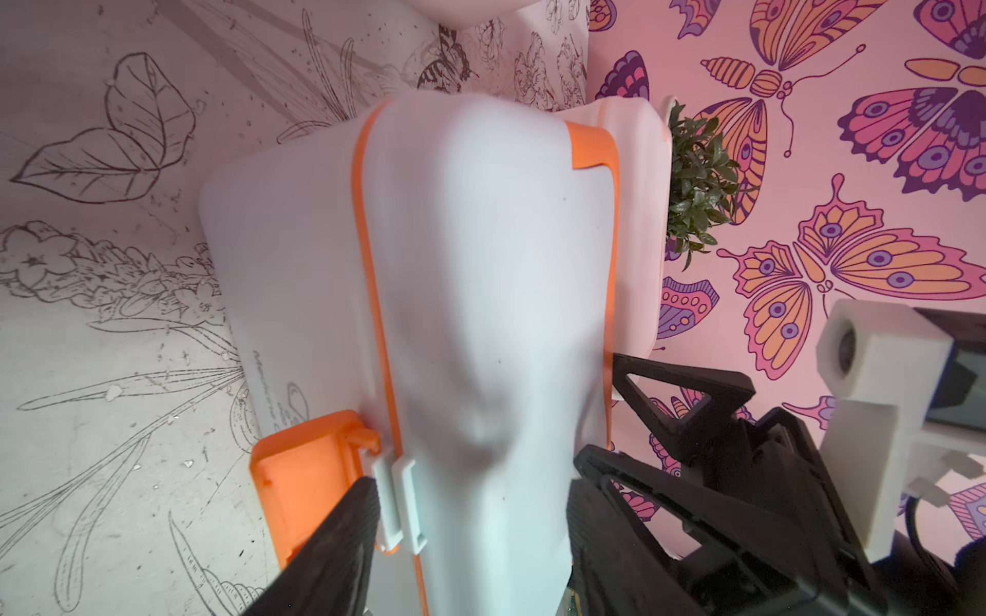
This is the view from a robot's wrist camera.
**Question:** Find the gripper displacement, left-right and up-down in the camera view, that aligns it with the orange latch.
**Answer:** 2.0 inches left, 0.1 inches up

**Question:** How much farther forward along the gripper's pointing direction is the orange latch than the fingertips?
**Answer:** 0.2 inches

